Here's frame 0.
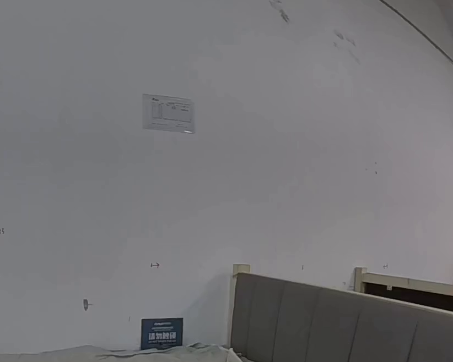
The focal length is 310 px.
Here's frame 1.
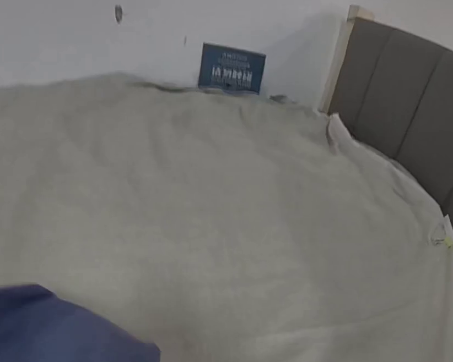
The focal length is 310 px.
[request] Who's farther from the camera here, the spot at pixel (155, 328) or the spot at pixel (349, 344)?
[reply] the spot at pixel (349, 344)
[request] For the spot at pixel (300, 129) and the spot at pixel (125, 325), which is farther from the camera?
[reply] the spot at pixel (300, 129)
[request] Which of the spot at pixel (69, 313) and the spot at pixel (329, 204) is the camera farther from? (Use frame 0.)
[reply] the spot at pixel (329, 204)
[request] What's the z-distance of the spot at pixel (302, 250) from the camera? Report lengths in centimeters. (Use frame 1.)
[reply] 33 centimetres
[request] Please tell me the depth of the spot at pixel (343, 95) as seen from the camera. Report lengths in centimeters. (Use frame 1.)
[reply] 80 centimetres
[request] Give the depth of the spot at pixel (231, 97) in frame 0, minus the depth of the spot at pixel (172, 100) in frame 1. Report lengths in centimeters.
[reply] 82 centimetres
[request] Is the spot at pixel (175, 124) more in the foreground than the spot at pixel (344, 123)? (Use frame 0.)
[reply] yes
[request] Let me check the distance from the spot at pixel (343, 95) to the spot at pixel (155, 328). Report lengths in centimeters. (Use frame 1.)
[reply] 77 centimetres
